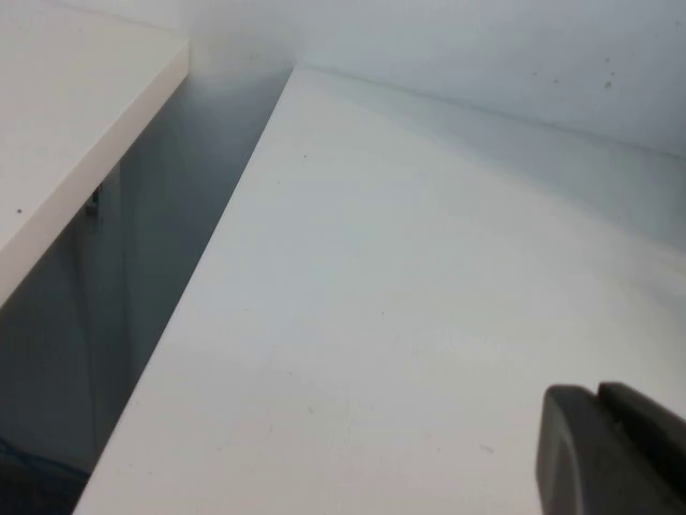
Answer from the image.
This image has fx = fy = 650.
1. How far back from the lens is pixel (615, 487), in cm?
It's roughly 7.8 centimeters from the lens.
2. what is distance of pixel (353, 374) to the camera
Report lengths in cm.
The camera is 32.5 centimeters from pixel (353, 374).
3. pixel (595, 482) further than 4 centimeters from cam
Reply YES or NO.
YES
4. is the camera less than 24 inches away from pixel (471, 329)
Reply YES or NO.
YES
